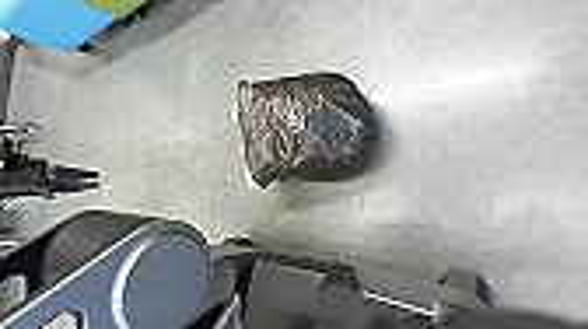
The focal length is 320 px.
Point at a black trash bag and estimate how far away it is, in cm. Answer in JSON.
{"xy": [320, 131], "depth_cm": 67.9}
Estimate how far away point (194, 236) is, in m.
0.343
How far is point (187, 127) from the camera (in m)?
1.239
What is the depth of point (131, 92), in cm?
153.8
